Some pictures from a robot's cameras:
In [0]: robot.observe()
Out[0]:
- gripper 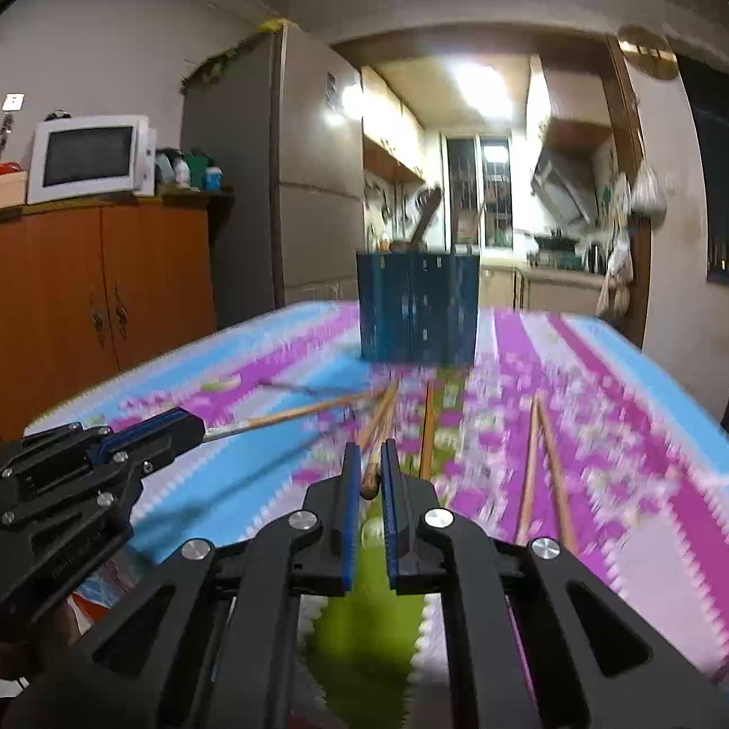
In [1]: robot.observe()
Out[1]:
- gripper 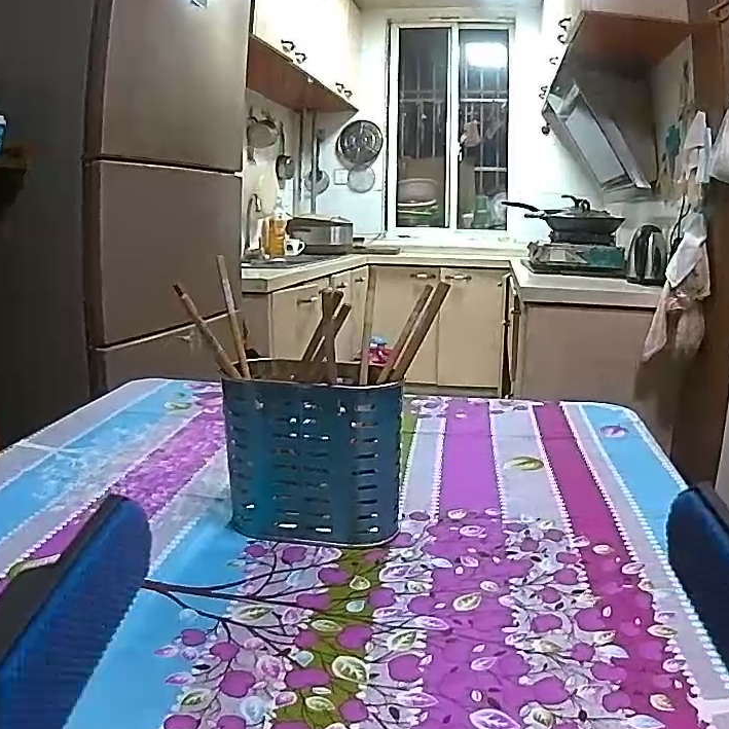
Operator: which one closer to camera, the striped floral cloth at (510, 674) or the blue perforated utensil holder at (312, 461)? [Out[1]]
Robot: the striped floral cloth
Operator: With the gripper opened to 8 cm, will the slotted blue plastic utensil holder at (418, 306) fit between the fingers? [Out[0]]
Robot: no
